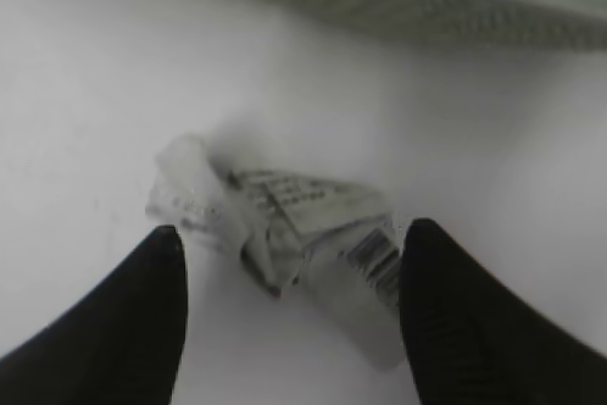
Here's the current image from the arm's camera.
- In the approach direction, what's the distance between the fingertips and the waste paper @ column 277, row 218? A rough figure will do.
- 3 centimeters
